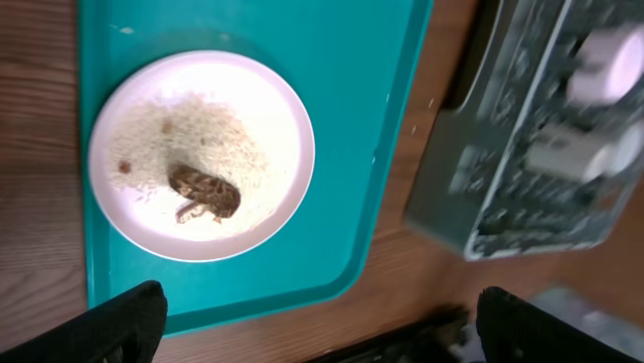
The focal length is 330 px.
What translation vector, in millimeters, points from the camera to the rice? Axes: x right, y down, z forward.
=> (-106, -40, 265)
